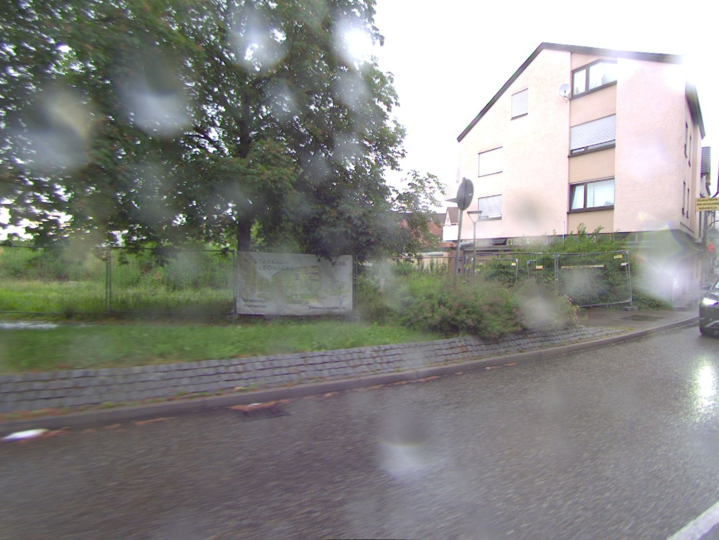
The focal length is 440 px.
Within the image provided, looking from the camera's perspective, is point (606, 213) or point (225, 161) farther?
point (606, 213)

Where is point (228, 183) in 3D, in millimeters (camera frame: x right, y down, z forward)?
(-3194, -2023, 10927)

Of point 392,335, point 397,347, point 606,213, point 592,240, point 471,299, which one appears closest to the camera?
point 397,347

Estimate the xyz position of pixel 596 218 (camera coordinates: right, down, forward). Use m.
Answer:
(11.17, -2.35, 20.58)

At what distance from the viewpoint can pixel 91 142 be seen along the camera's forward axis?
247 inches

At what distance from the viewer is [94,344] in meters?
5.66

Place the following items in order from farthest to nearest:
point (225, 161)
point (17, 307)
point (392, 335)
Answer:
1. point (17, 307)
2. point (225, 161)
3. point (392, 335)

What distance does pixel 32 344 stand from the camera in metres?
5.45

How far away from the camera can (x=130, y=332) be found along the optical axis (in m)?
6.20

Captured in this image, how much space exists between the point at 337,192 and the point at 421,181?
607 cm

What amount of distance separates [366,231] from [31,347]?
7245 mm

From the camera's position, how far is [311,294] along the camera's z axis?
13118 mm

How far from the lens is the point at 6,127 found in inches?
286

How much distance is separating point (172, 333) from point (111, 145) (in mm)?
2762

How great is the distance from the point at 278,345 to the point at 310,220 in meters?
6.43

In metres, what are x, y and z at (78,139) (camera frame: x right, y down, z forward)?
(-3.76, -1.67, 6.03)

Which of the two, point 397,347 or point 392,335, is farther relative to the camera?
point 392,335

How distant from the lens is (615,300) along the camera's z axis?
649 inches

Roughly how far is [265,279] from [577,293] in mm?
11518

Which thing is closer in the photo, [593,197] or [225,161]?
[225,161]

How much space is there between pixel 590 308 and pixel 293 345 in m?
12.6

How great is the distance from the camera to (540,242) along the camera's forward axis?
19608mm

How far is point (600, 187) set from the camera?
20824 mm
